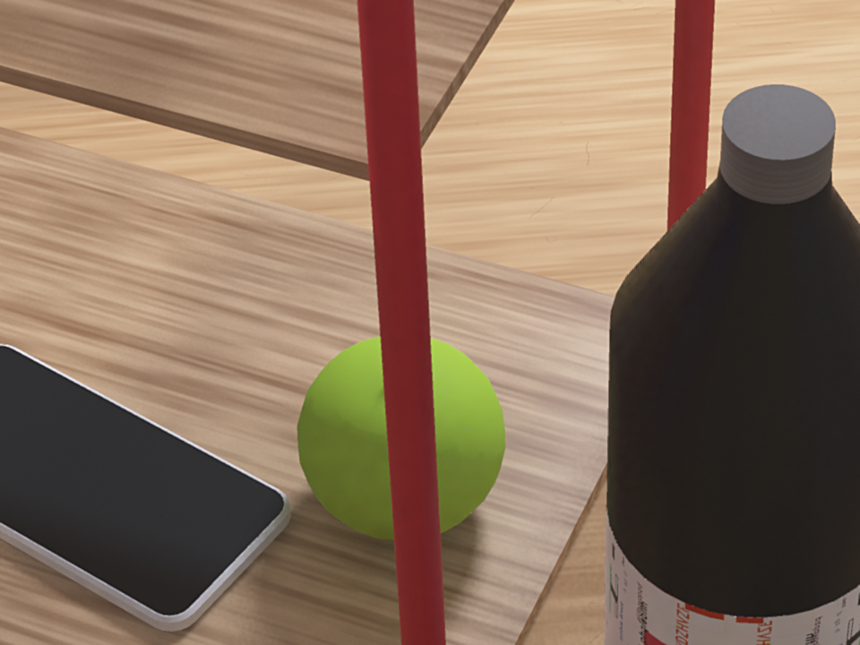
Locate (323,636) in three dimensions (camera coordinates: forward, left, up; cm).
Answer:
(101.0, 3.8, -11.3)

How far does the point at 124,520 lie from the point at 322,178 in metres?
0.211

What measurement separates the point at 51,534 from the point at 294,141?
32.7 centimetres

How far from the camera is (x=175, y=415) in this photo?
3.569ft

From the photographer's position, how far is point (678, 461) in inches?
30.92

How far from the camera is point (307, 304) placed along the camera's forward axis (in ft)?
3.700

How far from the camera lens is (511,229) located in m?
1.163

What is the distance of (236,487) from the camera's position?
3.445ft

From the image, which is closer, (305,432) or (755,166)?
(755,166)

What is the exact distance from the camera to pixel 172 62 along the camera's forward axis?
780 mm

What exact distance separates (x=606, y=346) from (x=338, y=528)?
0.454 feet

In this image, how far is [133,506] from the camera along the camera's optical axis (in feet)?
3.430

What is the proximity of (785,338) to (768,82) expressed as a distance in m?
0.479

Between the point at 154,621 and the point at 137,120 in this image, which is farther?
the point at 137,120

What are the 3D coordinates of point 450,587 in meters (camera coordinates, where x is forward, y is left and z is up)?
(1.024, -0.007, -0.097)

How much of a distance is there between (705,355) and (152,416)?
0.372 m

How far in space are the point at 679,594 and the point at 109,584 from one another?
0.272 m

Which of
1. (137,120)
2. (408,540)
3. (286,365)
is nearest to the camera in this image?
(408,540)

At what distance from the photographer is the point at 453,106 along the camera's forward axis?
1.218 m

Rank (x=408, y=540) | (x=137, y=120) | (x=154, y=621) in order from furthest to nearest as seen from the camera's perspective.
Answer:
(x=137, y=120), (x=154, y=621), (x=408, y=540)

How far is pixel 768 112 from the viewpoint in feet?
2.439

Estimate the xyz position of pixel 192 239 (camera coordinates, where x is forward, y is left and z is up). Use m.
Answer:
(1.156, 0.098, 0.034)

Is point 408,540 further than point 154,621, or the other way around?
point 154,621
